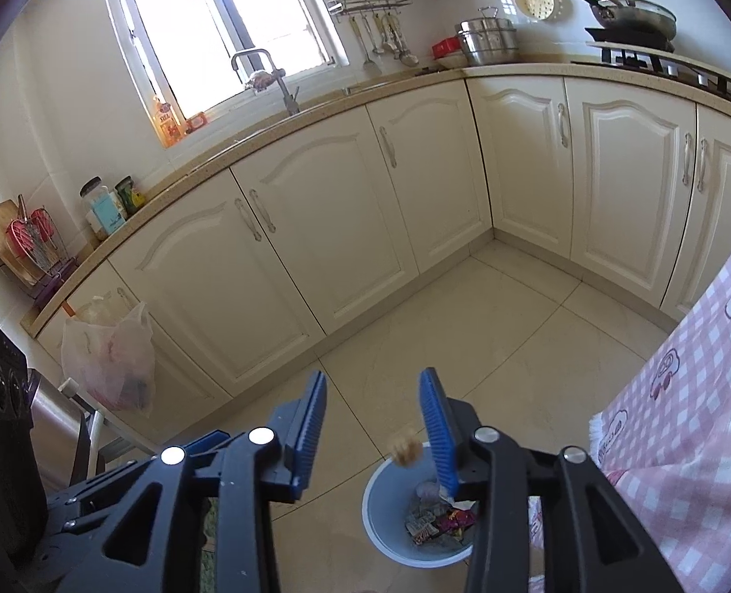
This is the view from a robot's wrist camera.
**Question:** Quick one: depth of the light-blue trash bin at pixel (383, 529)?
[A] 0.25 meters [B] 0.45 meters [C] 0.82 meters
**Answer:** [B]

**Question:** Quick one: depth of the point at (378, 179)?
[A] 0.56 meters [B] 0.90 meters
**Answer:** [B]

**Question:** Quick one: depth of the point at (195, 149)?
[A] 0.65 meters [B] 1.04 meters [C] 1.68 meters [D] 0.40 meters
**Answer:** [B]

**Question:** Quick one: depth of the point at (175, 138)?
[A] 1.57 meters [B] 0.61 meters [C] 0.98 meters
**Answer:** [C]

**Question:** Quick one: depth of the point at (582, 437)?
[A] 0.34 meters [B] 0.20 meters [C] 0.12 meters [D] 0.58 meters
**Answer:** [D]

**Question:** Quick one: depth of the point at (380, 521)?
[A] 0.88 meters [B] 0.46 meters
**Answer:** [B]

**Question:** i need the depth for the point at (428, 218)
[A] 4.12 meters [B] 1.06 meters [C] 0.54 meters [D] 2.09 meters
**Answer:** [B]

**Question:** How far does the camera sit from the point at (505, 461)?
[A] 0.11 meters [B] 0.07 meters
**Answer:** [B]

